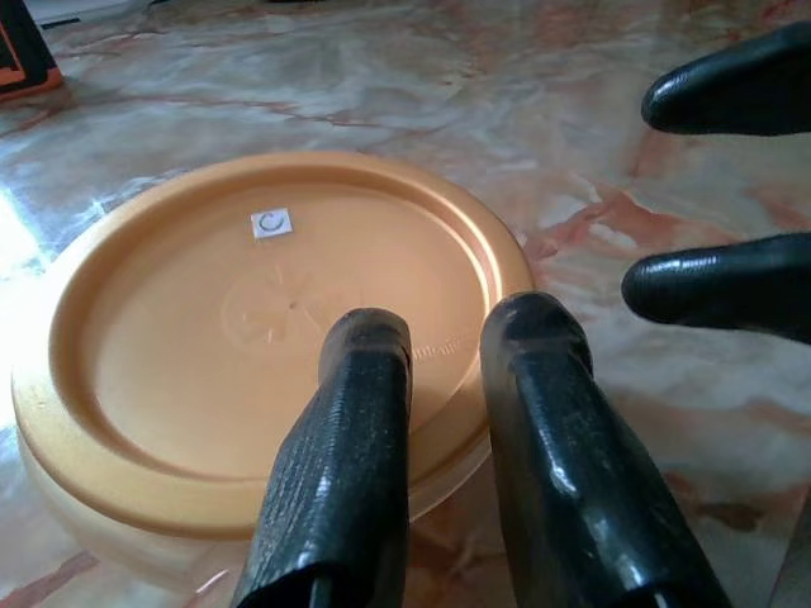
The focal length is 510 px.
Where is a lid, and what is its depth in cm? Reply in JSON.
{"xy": [216, 318], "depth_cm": 13.3}
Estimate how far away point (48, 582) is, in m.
0.135
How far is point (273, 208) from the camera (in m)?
0.163
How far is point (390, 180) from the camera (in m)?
0.164
